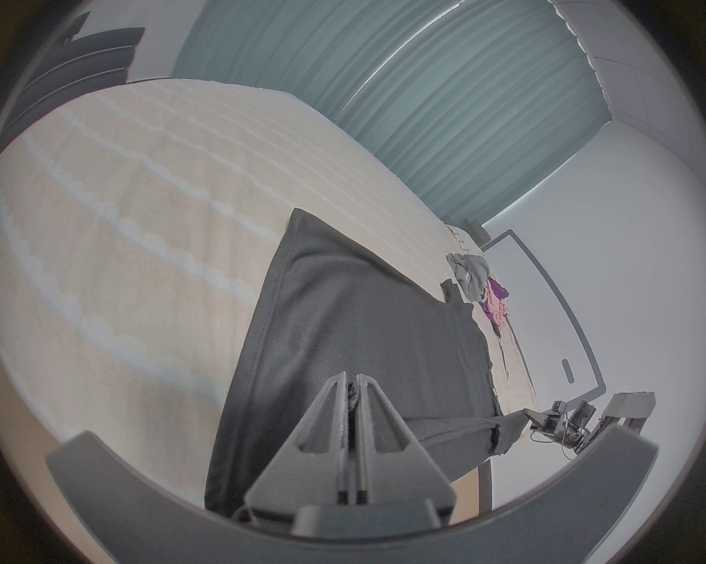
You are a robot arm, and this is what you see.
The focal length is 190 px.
Input: Give the depth of the spot at pixel (462, 158) relative to the camera. In metres, please. Digits only.
Output: 1.332
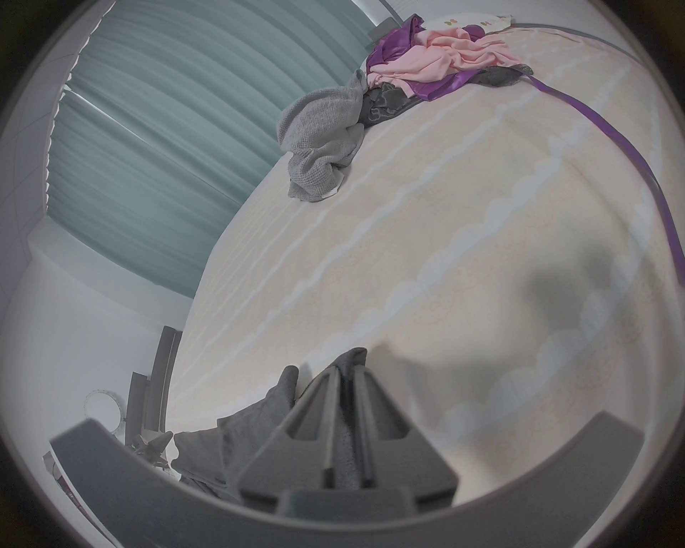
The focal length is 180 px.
Input: Give the depth of the spot at pixel (205, 255) relative to the camera. In metres, please. Digits only.
Output: 1.606
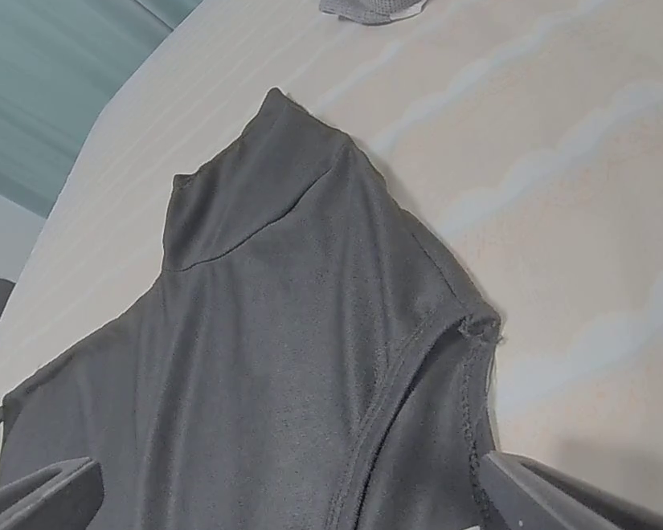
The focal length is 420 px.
Input: Give the depth of the spot at pixel (363, 44) relative to the camera. In metres, please. Digits only.
Output: 0.303
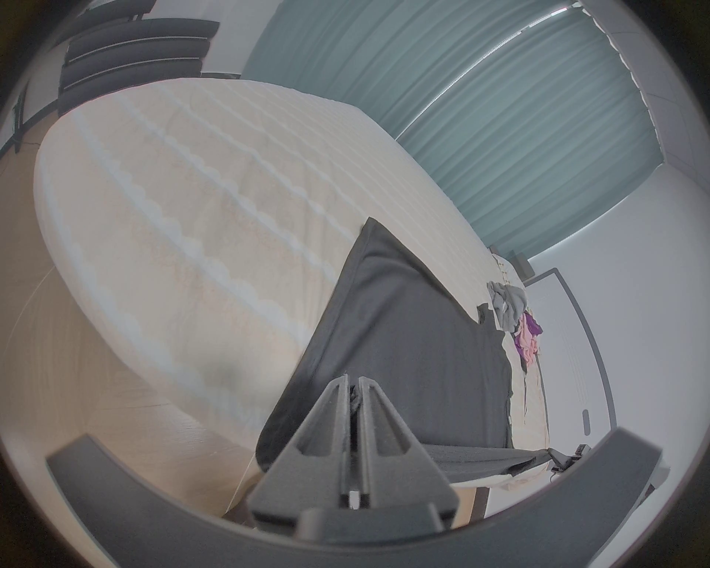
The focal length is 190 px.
Input: Give the depth of the spot at pixel (494, 297) relative to the camera. In metres, please. Digits only.
Output: 0.668
